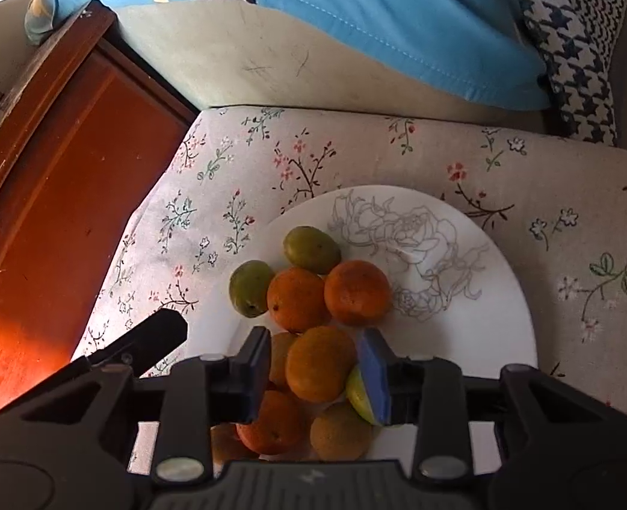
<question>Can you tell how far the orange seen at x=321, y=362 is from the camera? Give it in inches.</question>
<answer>7.5 inches</answer>
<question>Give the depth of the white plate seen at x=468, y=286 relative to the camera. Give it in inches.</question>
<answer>7.3 inches</answer>
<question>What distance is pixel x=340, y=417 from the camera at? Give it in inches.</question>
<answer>7.2 inches</answer>
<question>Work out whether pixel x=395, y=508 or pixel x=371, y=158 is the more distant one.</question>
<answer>Pixel x=371, y=158</answer>
